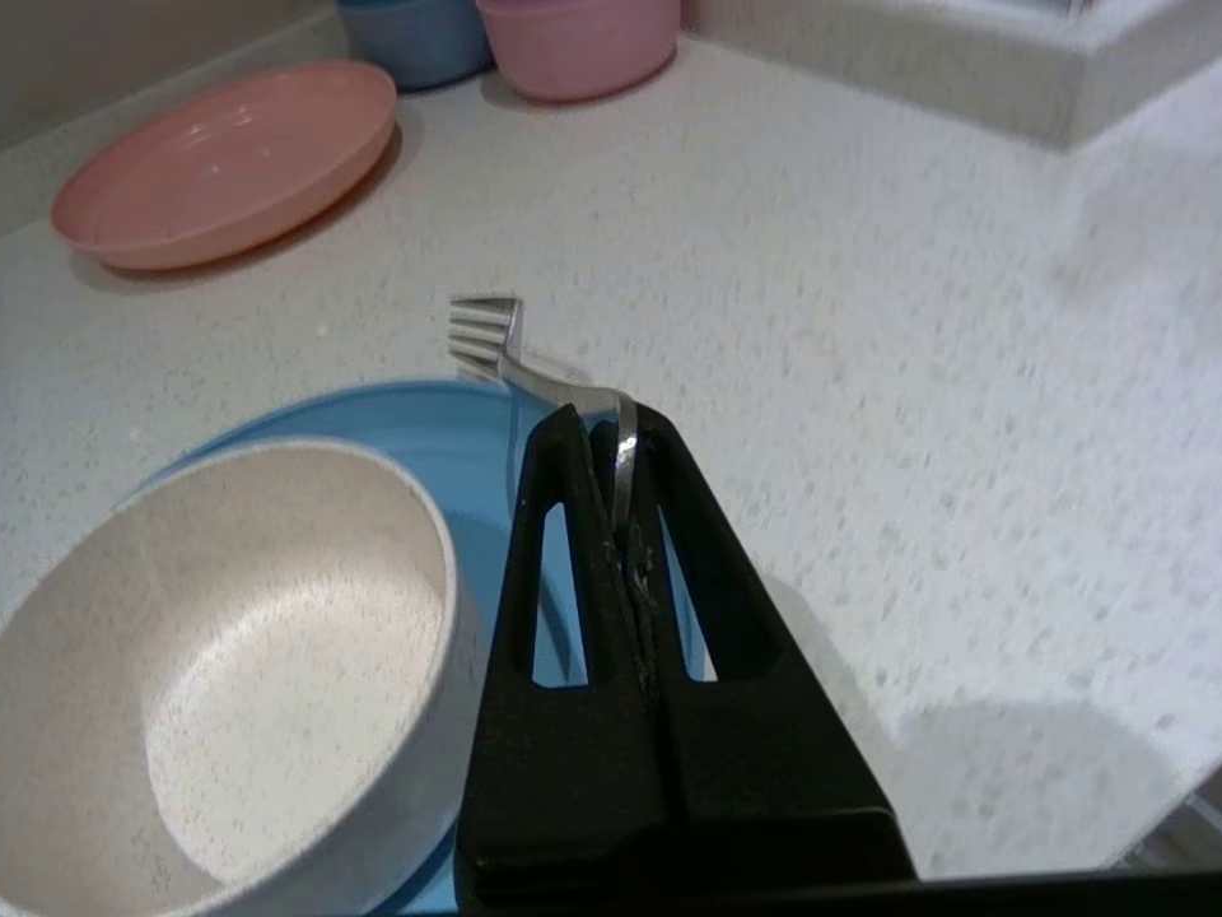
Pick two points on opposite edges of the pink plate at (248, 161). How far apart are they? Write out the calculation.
True size ≈ 19.2 cm
Edge pixels: (64, 239), (395, 100)
Size in the image = √((395 - 64)² + (239 - 100)²) = 359 px
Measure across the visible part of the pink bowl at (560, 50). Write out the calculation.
True size ≈ 10.0 cm
Edge pixels: (494, 50), (674, 50)
Size in the image = 674 - 494 = 180 px
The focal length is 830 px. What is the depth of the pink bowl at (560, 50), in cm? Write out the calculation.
Depth = focal length · true size / size in the image = 830 · 10.0 / 180 = 46.1 cm
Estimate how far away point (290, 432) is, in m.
0.274
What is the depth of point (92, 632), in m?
0.209
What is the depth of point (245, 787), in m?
0.206
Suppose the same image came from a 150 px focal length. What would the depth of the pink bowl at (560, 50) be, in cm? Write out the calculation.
Depth = focal length · true size / size in the image = 150 · 10.0 / 180 = 8.3 cm
